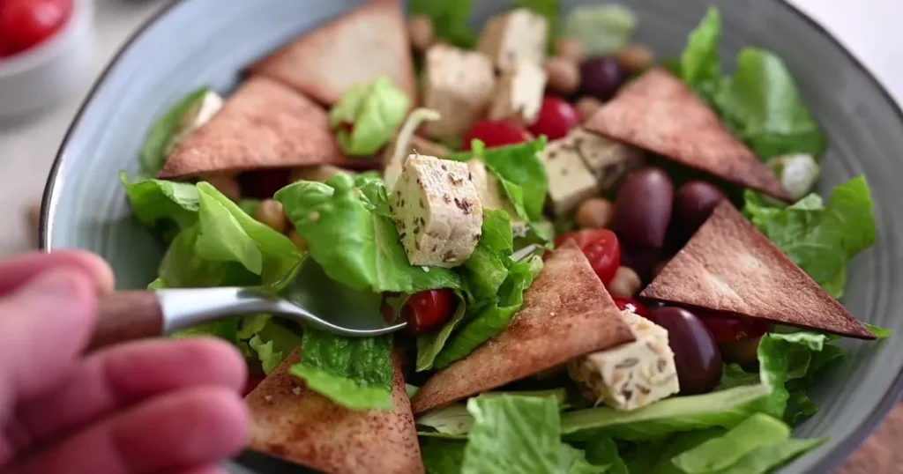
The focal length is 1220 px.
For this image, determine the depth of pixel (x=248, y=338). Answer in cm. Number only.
30.1

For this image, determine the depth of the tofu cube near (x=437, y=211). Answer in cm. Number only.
27.0

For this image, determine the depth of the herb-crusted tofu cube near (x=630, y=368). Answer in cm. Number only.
26.7

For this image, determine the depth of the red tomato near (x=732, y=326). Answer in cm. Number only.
29.9

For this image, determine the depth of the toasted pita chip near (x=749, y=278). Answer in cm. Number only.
30.2

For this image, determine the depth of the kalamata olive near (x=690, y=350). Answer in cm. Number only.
28.2

